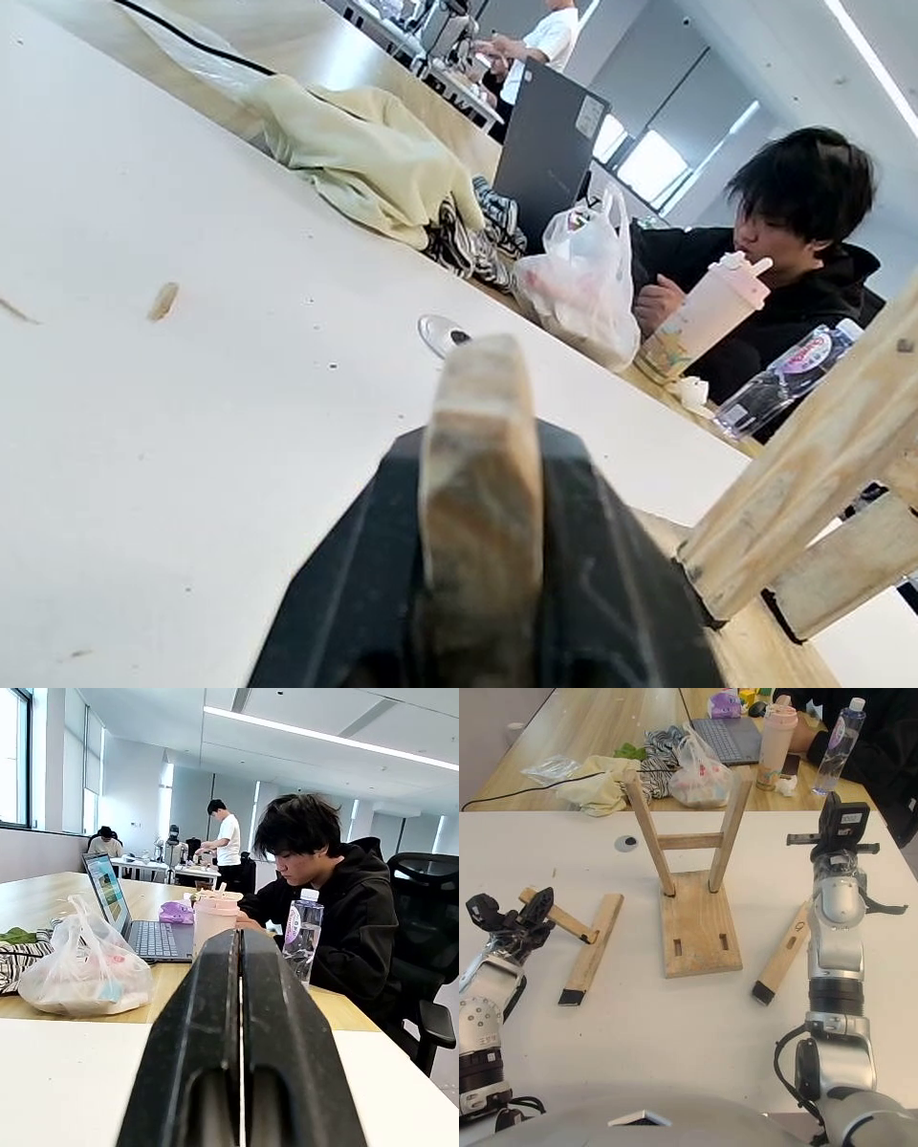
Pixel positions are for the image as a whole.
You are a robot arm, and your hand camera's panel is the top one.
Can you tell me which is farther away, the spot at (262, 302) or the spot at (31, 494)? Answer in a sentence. Between the spot at (31, 494) and the spot at (262, 302), the one that lies farther from the camera is the spot at (262, 302).
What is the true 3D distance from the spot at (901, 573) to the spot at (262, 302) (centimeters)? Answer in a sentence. The distance of the spot at (901, 573) from the spot at (262, 302) is about 37.7 cm.
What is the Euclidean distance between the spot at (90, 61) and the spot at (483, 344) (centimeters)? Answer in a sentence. The actual distance between the spot at (90, 61) and the spot at (483, 344) is close to 40.4 cm.
